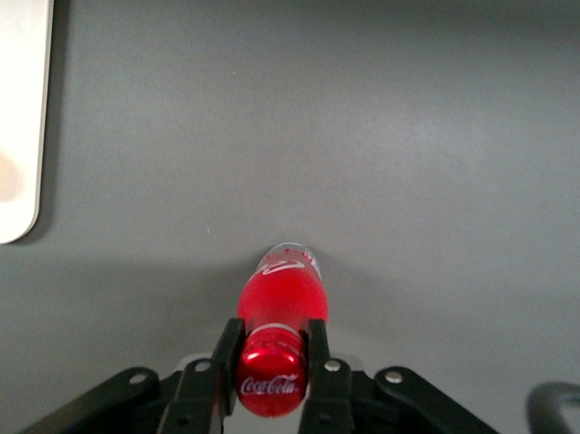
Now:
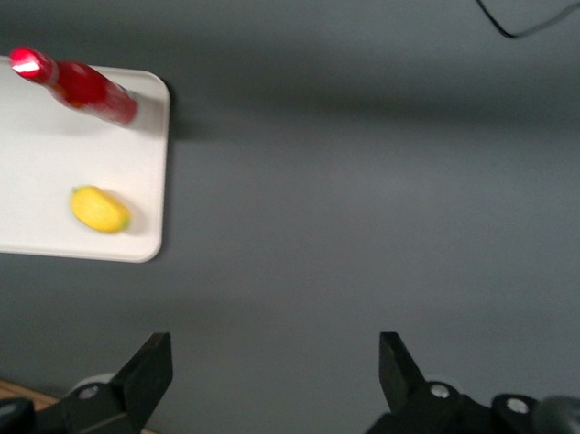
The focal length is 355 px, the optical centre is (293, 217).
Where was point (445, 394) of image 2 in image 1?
on the gripper
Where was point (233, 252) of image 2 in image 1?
[157, 233]
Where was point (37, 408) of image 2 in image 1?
on the gripper
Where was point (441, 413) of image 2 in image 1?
on the gripper
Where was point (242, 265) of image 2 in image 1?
[171, 255]
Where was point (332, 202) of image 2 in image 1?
[320, 158]
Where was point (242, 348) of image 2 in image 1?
hidden
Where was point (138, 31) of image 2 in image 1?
out of view
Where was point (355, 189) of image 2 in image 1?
[360, 136]
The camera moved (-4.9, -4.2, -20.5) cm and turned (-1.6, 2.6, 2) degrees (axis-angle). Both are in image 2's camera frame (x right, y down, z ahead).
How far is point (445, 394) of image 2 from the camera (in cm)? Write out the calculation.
Same point in image 1: it moves with the camera, so can't triangulate
Depth by eye ≈ 9.1 cm
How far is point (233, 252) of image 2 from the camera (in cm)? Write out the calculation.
Same point in image 1: (157, 233)
Lens distortion: small
Without the rotation = (157, 233) rotated by (1.6, -2.6, -2) degrees = (139, 228)
Disparity in x = 139 − 233 = -94 px
Pixels from centre = 139 − 293 = -154 px
Depth = (focal length × move right − pixels from centre × move ahead) ÷ disparity = (355 × (-4.9) − (-154) × (-20.5)) ÷ (-94) = (-1739.5 − 3157) ÷ (-94) = -4896.5 ÷ (-94) = 52.1 cm
